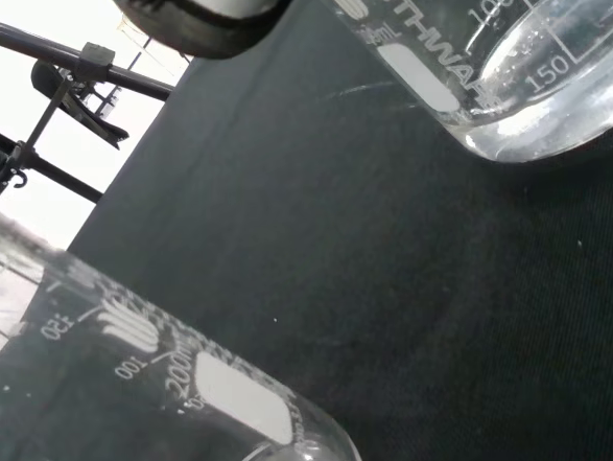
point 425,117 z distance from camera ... 19.5 centimeters
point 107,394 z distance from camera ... 9.2 centimeters
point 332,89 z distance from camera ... 27.7 centimeters
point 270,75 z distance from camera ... 37.6 centimeters
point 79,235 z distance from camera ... 54.6 centimeters
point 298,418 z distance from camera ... 11.5 centimeters
